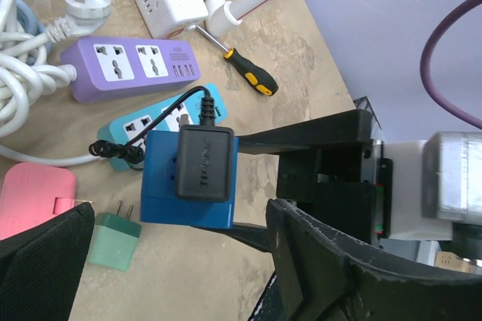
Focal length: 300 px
**Is the black adapter plug near (205, 146) at a distance of less than 2 inches from the tips of the gripper fingers? True or false?**
true

